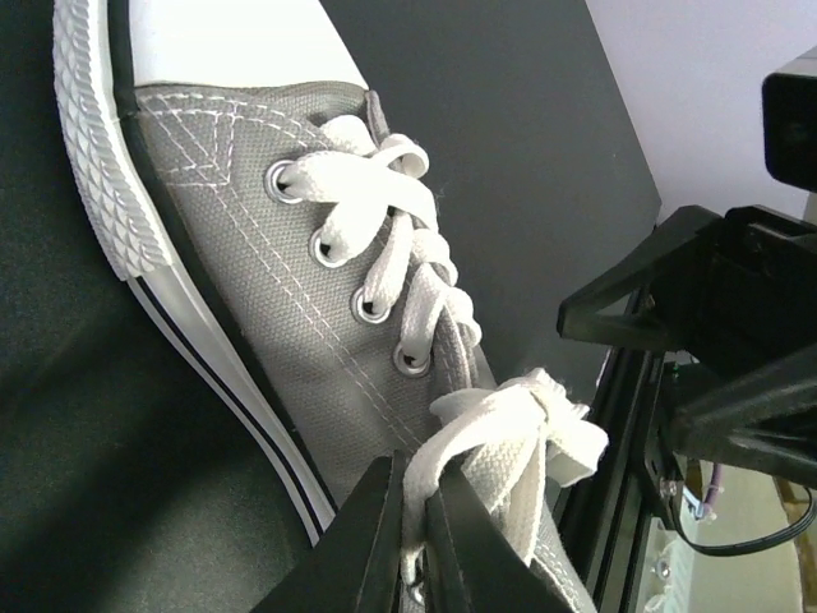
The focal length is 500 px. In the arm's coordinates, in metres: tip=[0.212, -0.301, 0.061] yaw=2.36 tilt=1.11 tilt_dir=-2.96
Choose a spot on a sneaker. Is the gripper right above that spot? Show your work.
Sneaker: at (259, 207)
Going straight down, the gripper lands at: (304, 487)
Gap right in the picture ~ -0.032 m
Gap up in the picture ~ 0.053 m
Picture right, in the arm's axes = (cos(yaw), sin(yaw)) = (cos(2.36), sin(2.36)) = (-0.710, 0.704)
Picture up, in the arm's axes = (-sin(yaw), cos(yaw)) = (-0.704, -0.710)
Move = gap right * picture right + gap up * picture up = -0.032 * (-0.710, 0.704) + 0.053 * (-0.704, -0.710) = (-0.015, -0.060) m
New position = tip + move = (0.212, -0.301) + (-0.015, -0.060) = (0.197, -0.361) m
Length of the move = sqrt((-0.015)**2 + (-0.060)**2) = 0.062 m
Lined up (within 0.02 m)? 0.062 >= 0.02, so no
